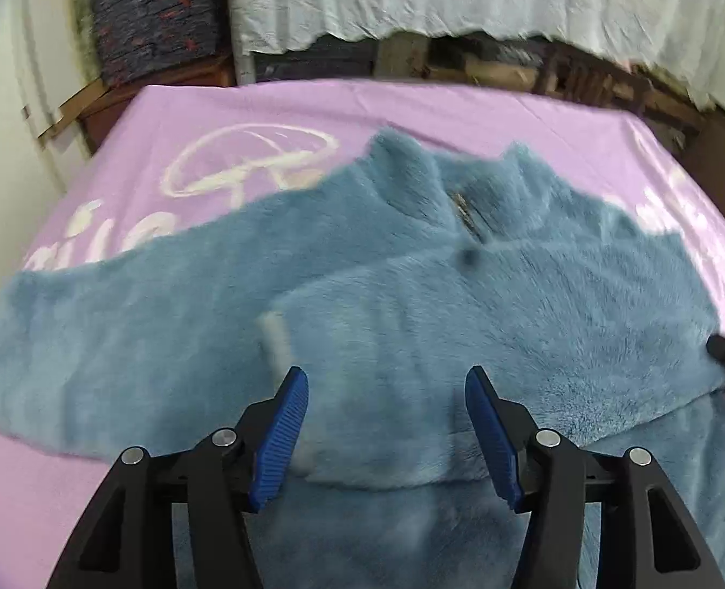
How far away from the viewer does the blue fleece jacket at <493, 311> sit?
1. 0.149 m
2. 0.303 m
1
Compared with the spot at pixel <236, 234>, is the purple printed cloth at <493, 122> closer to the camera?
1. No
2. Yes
1
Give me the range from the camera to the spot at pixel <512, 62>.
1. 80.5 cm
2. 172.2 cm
1
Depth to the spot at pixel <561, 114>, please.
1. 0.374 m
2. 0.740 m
1
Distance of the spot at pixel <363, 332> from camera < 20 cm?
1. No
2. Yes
2
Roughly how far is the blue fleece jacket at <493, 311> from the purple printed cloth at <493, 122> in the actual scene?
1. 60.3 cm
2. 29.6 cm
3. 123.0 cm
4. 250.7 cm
2
